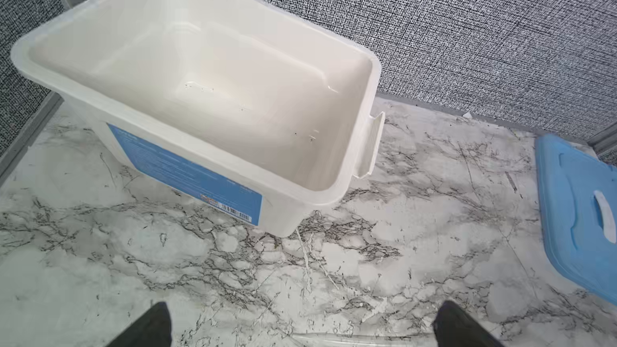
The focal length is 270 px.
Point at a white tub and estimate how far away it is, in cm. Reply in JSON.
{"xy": [280, 217], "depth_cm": 30.9}
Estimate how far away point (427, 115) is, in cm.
58.5
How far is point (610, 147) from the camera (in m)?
0.669
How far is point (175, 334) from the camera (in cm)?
30.0
